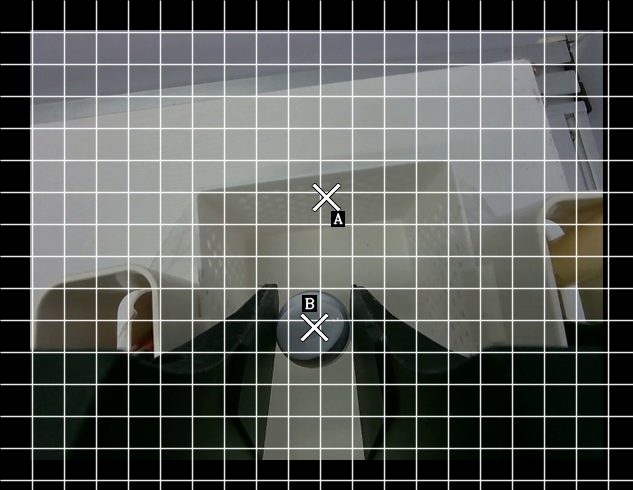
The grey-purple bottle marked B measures 2.6 cm across.
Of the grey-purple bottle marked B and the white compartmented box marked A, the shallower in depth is the grey-purple bottle.
